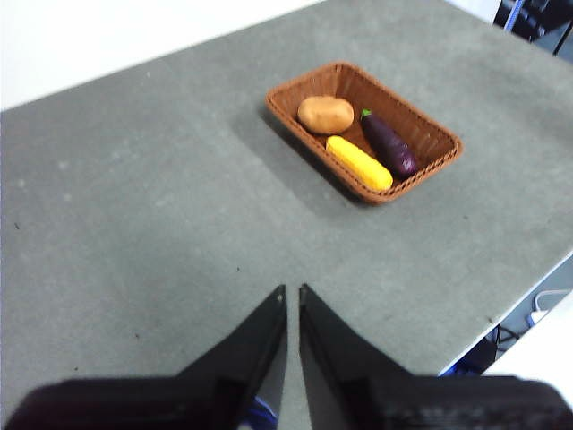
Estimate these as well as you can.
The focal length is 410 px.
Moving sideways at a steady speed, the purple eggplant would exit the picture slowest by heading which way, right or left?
left
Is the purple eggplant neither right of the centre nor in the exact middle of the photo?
no
